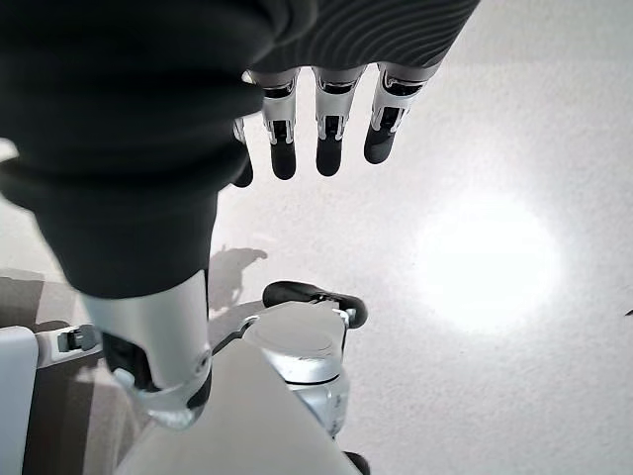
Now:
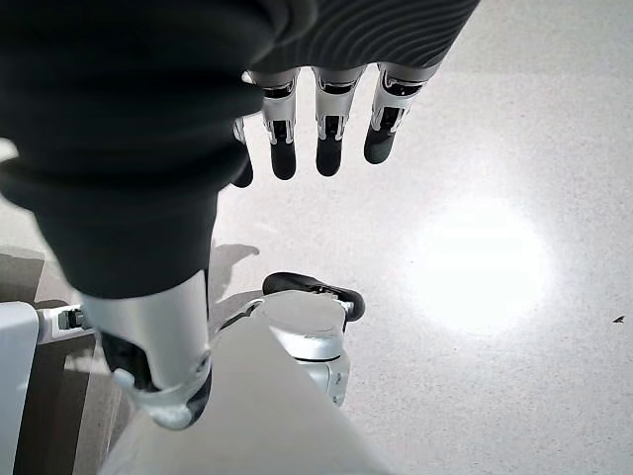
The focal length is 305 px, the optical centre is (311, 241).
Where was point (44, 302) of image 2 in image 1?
[44, 323]
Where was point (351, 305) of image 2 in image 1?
[353, 312]
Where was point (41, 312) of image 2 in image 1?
[40, 335]
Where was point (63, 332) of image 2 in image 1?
[63, 354]
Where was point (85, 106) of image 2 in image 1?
on the gripper
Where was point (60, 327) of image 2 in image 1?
[60, 349]
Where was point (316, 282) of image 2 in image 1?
[316, 290]
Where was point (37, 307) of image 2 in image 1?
[37, 330]
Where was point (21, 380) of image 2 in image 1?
[21, 407]
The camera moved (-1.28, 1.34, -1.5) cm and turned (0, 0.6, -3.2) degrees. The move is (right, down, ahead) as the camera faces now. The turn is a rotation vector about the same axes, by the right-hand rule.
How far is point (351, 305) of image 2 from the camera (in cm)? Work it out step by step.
In image 1: (353, 312)
Lens distortion: small
With the camera's turn undone = (353, 312) rotated by (0, -0.6, 3.2) degrees = (346, 314)
Disparity in y = 314 - 305 = 9 px, too small to triangulate
Depth by eye ≈ 58.4 cm
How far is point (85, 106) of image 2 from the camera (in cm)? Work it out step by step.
In image 1: it moves with the camera, so can't triangulate
Depth by eye ≈ 4.2 cm
